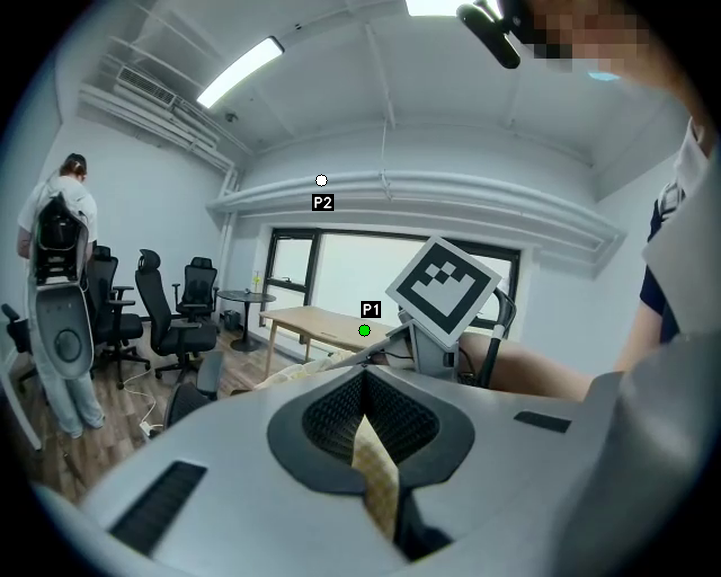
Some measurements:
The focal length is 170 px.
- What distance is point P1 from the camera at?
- 1.52 meters.
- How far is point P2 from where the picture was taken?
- 1.52 meters.
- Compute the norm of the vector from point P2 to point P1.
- 1.52 meters.
